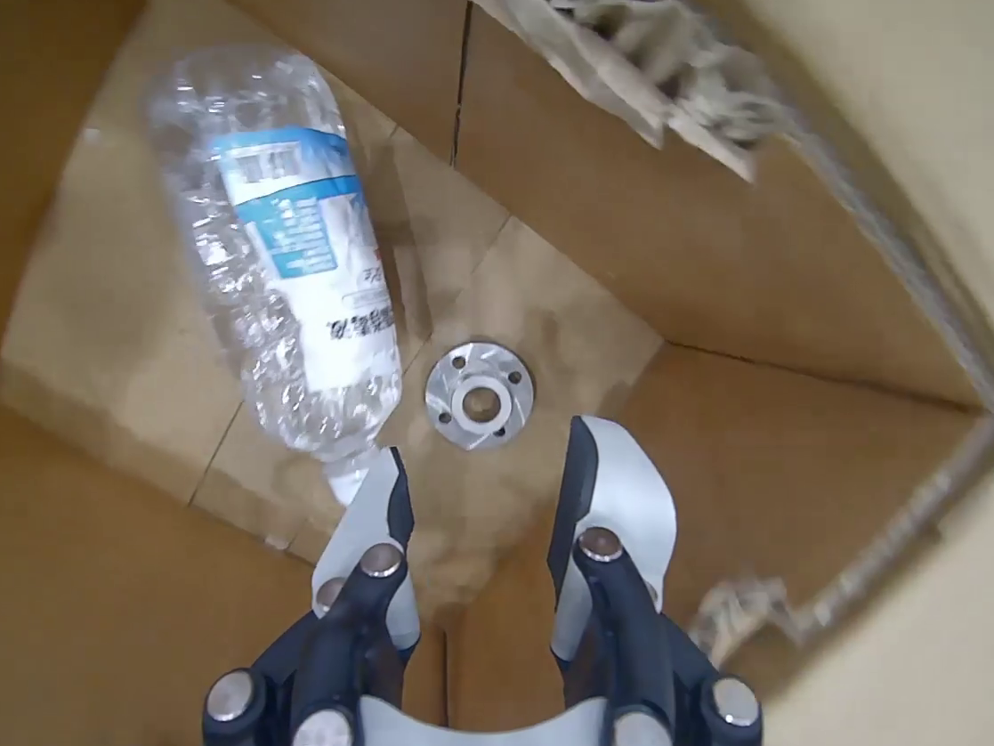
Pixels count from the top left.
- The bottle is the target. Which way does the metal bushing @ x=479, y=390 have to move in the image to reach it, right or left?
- left
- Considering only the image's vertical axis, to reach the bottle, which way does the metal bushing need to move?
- up
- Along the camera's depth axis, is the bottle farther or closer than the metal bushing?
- closer
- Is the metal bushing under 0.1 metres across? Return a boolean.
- true
